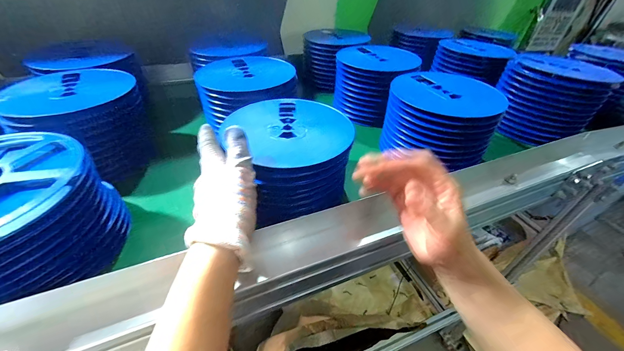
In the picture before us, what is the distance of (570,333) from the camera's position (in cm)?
146.2

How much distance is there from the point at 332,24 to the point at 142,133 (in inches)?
26.25

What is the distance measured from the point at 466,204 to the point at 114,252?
0.56m

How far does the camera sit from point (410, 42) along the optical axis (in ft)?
2.65

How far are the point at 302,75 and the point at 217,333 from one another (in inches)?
25.66

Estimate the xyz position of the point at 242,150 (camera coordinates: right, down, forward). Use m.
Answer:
(-0.070, -0.025, 0.273)

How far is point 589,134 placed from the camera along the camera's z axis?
0.50 meters

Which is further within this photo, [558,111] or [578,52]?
[578,52]

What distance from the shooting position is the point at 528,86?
0.52 meters

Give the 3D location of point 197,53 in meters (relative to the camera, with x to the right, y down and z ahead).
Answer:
(-0.253, -0.269, 0.597)

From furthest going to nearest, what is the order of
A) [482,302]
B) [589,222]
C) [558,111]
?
[589,222] → [558,111] → [482,302]

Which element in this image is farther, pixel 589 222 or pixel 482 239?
pixel 589 222

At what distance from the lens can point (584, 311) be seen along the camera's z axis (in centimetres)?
141.9

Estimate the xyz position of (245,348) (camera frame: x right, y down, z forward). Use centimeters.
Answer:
(-30.6, 80.1, 124.6)

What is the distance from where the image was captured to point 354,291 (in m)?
1.50

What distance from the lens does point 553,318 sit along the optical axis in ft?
4.84

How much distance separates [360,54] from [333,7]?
1.139ft

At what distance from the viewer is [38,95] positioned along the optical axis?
38.7 centimetres

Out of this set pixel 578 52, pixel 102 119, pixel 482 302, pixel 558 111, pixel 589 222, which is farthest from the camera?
pixel 589 222

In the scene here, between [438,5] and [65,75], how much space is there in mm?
1259

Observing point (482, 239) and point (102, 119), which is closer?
point (102, 119)

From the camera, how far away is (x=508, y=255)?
5.437ft

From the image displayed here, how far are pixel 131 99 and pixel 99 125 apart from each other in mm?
63
